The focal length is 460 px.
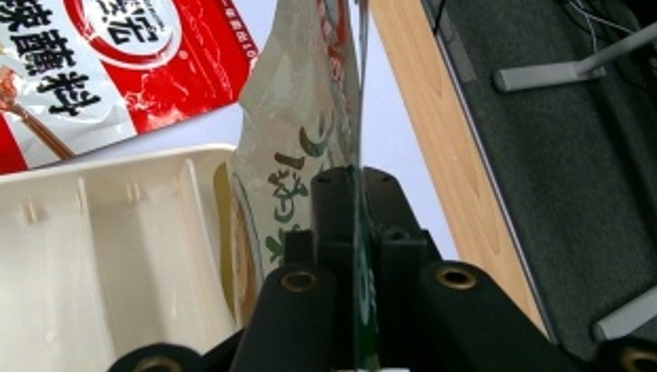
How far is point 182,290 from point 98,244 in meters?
0.052

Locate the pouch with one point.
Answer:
(296, 142)

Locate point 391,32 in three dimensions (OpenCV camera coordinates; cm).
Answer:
(5.4, -13.2, 39.3)

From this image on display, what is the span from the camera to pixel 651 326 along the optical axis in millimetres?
1420

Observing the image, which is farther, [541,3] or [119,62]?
[541,3]

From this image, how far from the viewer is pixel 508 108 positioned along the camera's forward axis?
4.615ft

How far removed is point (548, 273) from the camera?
1.324 metres

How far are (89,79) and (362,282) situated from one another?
0.774 ft

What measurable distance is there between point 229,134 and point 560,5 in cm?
173.0

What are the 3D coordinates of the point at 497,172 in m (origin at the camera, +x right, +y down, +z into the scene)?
(0.481, -0.040, 1.329)

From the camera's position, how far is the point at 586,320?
52.92 inches

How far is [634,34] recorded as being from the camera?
53.49 inches

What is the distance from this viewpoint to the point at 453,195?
0.383 m

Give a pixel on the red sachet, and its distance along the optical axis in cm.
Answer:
(58, 36), 25.2 cm

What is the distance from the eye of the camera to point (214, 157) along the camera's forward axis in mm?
241

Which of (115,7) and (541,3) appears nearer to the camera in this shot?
(115,7)

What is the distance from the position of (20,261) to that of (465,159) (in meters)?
0.330

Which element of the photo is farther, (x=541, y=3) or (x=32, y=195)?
(x=541, y=3)

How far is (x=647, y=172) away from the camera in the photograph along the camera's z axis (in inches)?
64.36
